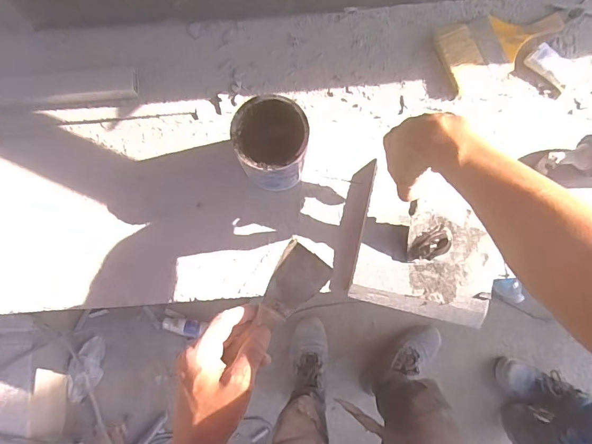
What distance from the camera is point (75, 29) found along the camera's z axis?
0.68 meters

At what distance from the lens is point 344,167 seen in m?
0.64

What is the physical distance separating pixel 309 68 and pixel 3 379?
3.964 feet

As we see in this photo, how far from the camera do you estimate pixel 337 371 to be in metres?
1.31

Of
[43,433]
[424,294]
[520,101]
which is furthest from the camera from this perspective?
[43,433]

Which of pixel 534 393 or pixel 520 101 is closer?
pixel 520 101

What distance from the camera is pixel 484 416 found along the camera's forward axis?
133.9 centimetres

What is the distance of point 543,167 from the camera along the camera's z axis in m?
0.61

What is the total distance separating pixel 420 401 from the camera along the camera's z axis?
774mm

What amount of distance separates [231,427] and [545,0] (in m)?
0.77

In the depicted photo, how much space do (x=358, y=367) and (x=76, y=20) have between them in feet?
3.84

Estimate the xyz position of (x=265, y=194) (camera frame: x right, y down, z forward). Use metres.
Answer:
(-0.048, -0.043, 0.632)

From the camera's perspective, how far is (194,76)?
0.67 metres

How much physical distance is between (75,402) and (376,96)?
1364mm

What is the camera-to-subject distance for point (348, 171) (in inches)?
25.08

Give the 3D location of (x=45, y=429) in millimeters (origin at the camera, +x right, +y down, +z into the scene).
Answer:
(-763, 632, 1242)

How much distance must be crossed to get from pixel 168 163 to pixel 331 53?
31.7 centimetres

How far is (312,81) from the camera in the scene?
0.66 m

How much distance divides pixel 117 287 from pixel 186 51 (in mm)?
398

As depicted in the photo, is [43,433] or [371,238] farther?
[43,433]

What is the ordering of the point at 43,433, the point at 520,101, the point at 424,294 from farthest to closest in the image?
1. the point at 43,433
2. the point at 520,101
3. the point at 424,294

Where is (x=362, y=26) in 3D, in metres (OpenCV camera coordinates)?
(0.109, -0.319, 0.664)
